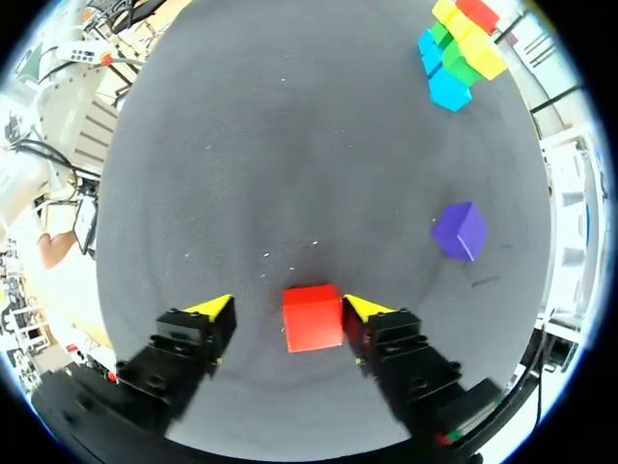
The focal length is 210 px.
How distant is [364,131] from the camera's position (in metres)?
0.128

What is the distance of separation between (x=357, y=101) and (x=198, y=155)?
0.405 feet

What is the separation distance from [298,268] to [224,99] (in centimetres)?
13.6

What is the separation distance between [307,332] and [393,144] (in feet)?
0.440

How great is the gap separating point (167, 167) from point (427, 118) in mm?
212

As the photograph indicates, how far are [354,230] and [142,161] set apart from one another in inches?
6.79

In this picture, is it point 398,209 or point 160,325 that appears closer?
point 160,325

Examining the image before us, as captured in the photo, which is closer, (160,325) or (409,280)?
(160,325)

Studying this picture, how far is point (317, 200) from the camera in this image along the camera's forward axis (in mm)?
126

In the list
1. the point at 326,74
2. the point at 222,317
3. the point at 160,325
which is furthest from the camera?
the point at 326,74

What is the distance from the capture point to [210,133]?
0.128m

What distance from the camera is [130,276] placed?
4.87 inches

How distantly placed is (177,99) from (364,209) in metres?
0.176

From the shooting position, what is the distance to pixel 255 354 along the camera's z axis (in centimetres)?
12.3

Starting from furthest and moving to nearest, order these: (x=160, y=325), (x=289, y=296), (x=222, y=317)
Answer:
(x=289, y=296), (x=222, y=317), (x=160, y=325)

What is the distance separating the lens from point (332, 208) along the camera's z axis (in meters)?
0.126

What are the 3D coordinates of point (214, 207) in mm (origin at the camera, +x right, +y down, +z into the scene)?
(-53, -12, 126)

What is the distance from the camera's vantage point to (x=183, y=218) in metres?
0.126

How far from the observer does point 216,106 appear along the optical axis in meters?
0.128

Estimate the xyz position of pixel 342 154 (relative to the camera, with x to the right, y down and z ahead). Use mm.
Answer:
(30, -47, 127)

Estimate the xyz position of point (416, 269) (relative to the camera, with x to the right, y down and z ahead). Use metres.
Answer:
(0.086, 0.031, 0.125)

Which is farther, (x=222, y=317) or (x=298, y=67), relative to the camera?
(x=298, y=67)

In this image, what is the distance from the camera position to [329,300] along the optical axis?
0.313 ft
